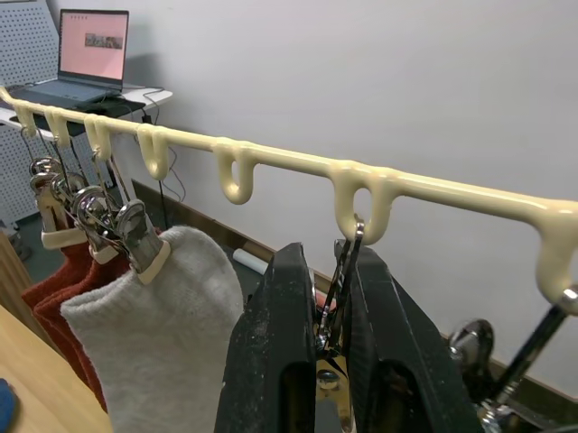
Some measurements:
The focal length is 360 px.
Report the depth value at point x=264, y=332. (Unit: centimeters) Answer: 6.4 cm
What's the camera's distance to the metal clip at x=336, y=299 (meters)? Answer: 0.081 m
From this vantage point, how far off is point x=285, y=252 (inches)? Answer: 3.4 in
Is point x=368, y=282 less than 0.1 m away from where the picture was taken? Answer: yes
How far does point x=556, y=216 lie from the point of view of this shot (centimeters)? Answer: 6.5 cm
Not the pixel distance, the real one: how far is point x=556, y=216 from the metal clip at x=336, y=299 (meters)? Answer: 0.047 m
